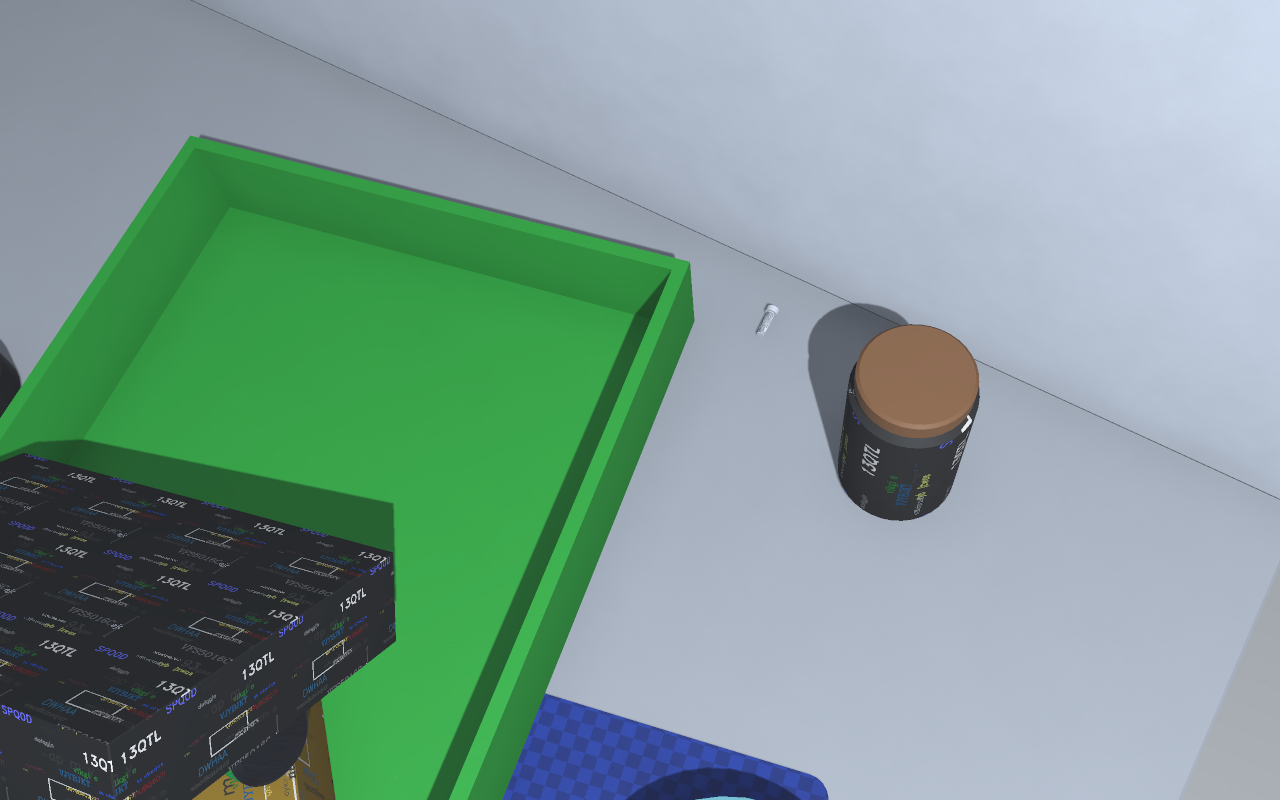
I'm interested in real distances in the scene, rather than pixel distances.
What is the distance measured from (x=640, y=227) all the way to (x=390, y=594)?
383 mm

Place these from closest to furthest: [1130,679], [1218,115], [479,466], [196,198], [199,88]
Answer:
[1218,115] → [1130,679] → [479,466] → [196,198] → [199,88]

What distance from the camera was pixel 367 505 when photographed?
0.86 metres

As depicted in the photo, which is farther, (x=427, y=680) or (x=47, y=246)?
(x=47, y=246)

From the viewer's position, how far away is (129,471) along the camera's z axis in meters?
0.89

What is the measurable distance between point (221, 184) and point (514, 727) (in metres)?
0.50

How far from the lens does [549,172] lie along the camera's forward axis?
0.99 m

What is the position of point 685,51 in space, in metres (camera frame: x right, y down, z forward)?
(0.029, -0.221, 0.790)

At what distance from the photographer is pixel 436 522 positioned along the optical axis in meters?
0.85

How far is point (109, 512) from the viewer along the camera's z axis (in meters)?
0.73

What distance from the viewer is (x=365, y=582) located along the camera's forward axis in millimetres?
673

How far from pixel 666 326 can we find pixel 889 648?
25.4 cm

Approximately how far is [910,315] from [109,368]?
58.2 centimetres

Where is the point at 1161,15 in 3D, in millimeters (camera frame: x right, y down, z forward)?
(241, -178, 575)

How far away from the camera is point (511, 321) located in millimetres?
923

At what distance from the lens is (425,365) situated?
2.985 ft

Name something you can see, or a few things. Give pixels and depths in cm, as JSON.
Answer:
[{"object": "bolt", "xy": [767, 319], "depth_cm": 90.2}]

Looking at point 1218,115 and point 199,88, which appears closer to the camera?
point 1218,115
